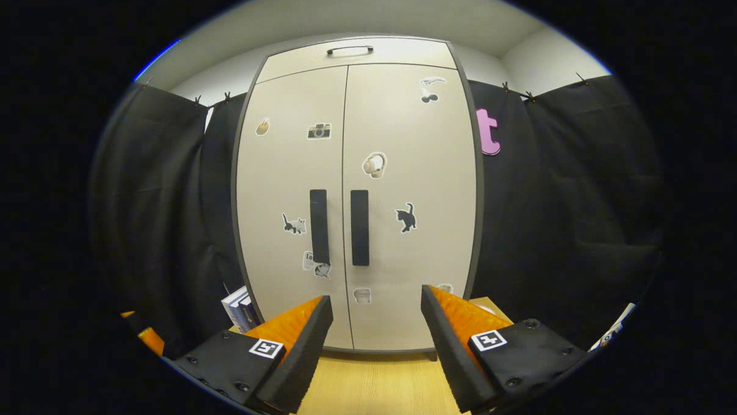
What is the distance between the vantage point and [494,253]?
856 millimetres

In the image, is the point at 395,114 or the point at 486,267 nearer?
the point at 395,114

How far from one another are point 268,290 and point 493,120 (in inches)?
50.02

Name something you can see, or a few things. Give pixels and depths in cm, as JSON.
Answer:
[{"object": "shoe cabinet", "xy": [353, 195], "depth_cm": 33.1}]

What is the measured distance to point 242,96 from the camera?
2.806ft

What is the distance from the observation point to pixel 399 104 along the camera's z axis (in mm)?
345

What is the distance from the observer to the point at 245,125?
0.376 m

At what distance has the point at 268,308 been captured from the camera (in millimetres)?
417

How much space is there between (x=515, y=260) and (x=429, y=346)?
827mm

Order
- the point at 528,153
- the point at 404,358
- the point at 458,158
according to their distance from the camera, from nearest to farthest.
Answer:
the point at 458,158, the point at 404,358, the point at 528,153

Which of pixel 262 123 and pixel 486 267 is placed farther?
pixel 486 267

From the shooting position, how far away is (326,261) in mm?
347

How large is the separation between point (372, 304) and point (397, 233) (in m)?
0.193

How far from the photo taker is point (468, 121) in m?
0.332

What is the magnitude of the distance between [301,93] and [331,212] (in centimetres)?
32.2

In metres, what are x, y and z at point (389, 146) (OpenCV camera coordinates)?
(0.040, -0.132, 0.353)

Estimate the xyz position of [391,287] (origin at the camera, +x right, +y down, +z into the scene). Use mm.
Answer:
(48, 189, 375)

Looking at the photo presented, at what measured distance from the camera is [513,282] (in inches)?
34.02
